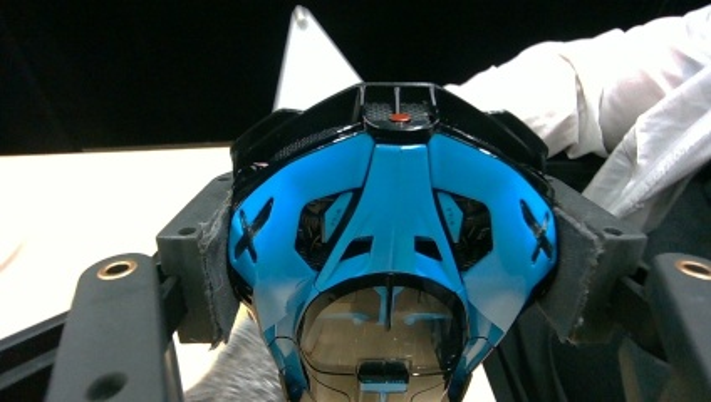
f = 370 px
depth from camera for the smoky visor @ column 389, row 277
3.0 inches, roughly.
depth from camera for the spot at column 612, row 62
13.5 inches, roughly.
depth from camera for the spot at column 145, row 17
36.6 inches, roughly.
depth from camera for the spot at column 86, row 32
37.4 inches, roughly.
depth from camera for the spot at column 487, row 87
14.5 inches, roughly.
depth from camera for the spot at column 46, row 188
17.1 inches, roughly.
